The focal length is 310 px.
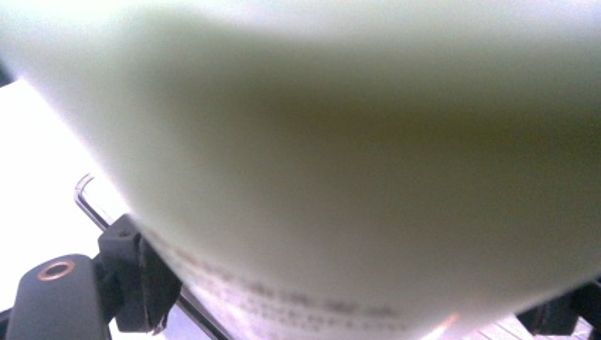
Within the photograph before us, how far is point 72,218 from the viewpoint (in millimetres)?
214

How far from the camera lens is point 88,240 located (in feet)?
0.671

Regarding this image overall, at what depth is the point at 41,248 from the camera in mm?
200

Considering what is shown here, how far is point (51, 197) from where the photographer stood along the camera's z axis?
0.224m

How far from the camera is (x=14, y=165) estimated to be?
9.61 inches

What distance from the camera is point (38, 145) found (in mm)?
257

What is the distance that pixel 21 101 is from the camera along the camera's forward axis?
0.955ft

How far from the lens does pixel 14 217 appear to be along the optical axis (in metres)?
0.215

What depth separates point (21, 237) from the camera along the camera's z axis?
20.5cm
